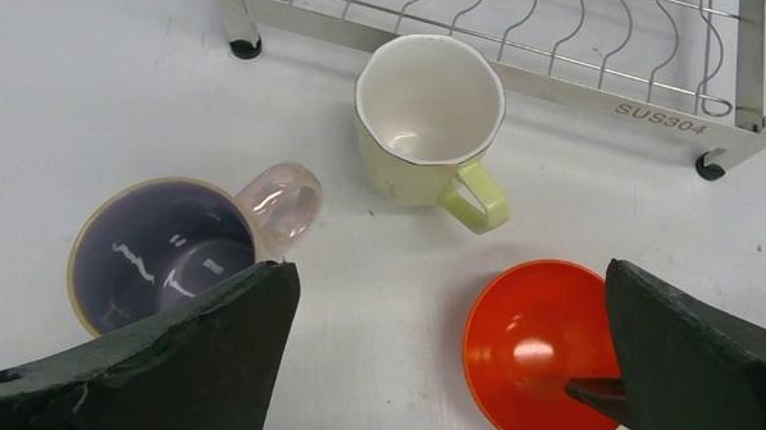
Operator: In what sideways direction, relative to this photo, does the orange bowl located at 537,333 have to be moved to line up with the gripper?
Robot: Left
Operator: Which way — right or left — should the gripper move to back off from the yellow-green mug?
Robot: Right
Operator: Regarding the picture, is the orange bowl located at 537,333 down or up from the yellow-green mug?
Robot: Down
